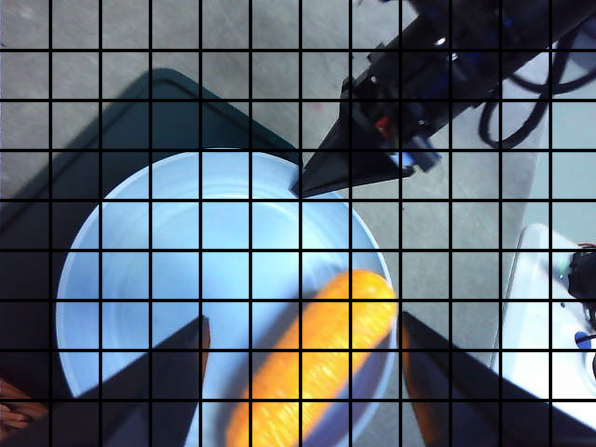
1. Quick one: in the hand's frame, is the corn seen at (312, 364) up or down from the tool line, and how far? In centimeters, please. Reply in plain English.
Offset is 8.8 centimeters down.
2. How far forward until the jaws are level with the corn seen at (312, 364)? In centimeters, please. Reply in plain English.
Looks like 9.3 centimeters.
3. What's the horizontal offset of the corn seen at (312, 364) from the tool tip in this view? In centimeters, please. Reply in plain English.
Close to 0.3 centimeters right.
